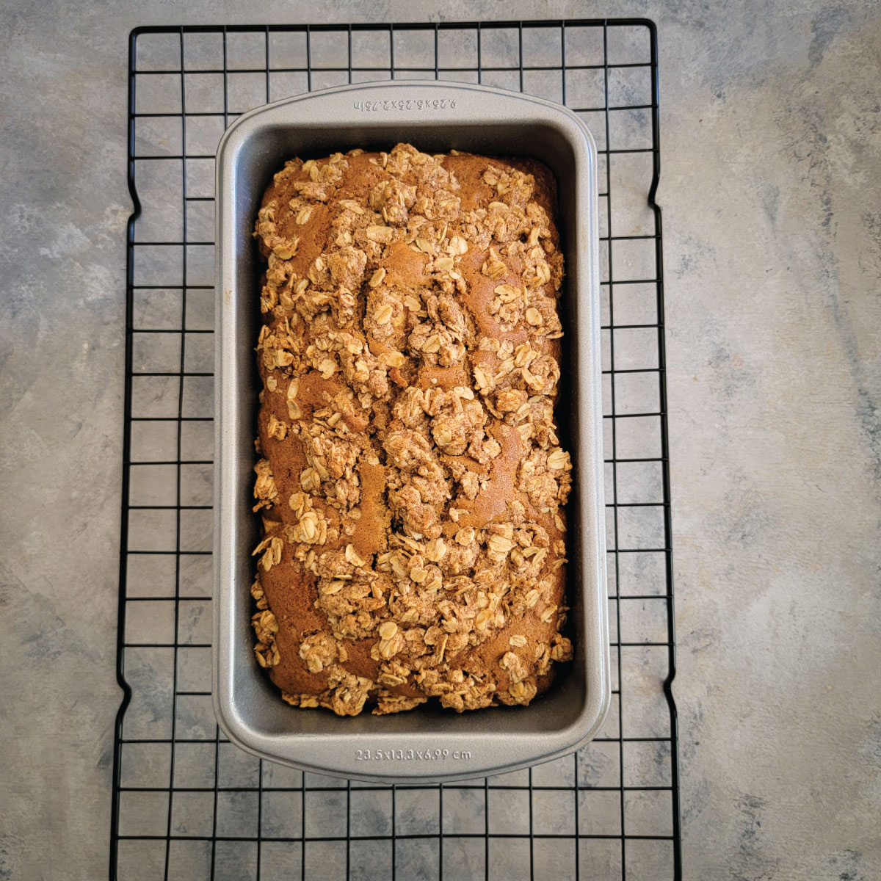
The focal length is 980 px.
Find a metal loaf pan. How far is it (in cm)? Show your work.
Location: (578, 435)
Edge pixels: (398, 81), (414, 779)
Span in pixels = sqrt((414 - 398)^2 + (779 - 81)^2) = 698 px
Physical span: about 26.9 cm
Distance from the camera = focal length * physical span / span in pixels = 980 * 26.9 / 698 = 37.8 cm
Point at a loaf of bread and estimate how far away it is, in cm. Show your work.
Location: (410, 434)
Edge pixels: (410, 148), (410, 708)
Span in pixels = 708 - 148 = 560 px
Physical span: about 21.4 cm
Distance from the camera = focal length * physical span / span in pixels = 980 * 21.4 / 560 = 37.5 cm
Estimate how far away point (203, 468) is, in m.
0.46
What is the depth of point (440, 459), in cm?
37.0
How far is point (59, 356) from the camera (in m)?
0.46
